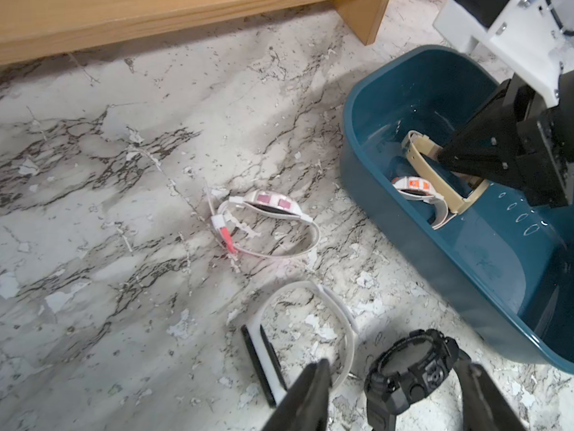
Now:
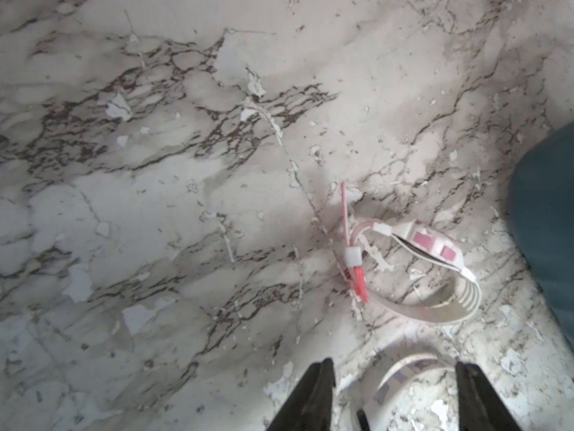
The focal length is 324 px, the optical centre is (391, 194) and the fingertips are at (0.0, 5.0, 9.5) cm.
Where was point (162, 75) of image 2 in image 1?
[61, 142]
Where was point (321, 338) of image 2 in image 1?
[209, 289]
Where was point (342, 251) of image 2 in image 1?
[218, 229]
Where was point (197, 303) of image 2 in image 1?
[105, 283]
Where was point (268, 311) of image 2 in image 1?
[164, 279]
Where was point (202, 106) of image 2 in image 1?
[94, 156]
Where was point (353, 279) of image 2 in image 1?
[224, 240]
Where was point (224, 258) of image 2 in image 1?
[124, 249]
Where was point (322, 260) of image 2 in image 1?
[203, 238]
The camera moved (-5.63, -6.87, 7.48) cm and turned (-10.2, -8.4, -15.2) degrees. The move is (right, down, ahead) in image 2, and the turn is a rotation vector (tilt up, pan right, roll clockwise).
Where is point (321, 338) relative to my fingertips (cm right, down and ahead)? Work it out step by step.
Match in image 1: (209, 289)
Lens distortion: small
Corrected for the turn = (209, 289) rotated by (10.2, 8.4, 15.2) degrees = (261, 185)
Shift in y = 185 − 338 = -153 px
Pixels from centre = 185 − 194 = -9 px
Depth = (focal length × move down − pixels from centre × move ahead) ÷ shift = (324 × (-6.87) − (-9) × 7.48) ÷ (-153) = (-2225.88 − (-67.32)) ÷ (-153) = -2158.56 ÷ (-153) = 14.1 cm
Right of the camera ≈ -3.1 cm
Down from the camera ≈ 5.9 cm
From the fingertips = (right, down, depth) − fingertips = (-3.1, 5.9, 14.1) − (0.0, 5.0, 9.5) = (-3.1, 0.9, 4.6) cm
Between the fingers? no
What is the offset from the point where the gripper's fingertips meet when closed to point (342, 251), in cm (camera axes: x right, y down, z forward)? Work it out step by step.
Match in image 1: (218, 229)
Lens distortion: small
Corrected for the turn = (218, 229) rotated by (10.2, 8.4, 15.2) degrees = (278, 133)
Shift in y = 133 − 251 = -118 px
Pixels from centre = 133 − 194 = -61 px
Depth = (focal length × move down − pixels from centre × move ahead) ÷ shift = (324 × (-6.87) − (-61) × 7.48) ÷ (-118) = (-2225.88 − (-456.28)) ÷ (-118) = -1769.6 ÷ (-118) = 15.0 cm
Right of the camera = (x − centre x) × depth ÷ focal length = (342 − 391) × 15.0 ÷ 324 = -2.3 cm
Down from the camera = (y − centre y) × depth ÷ focal length = (251 − 194) × 15.0 ÷ 324 = 2.6 cm
From the fingertips = (right, down, depth) − fingertips = (-2.3, 2.6, 15.0) − (0.0, 5.0, 9.5) = (-2.3, -2.4, 5.5) cm
Between the fingers? no
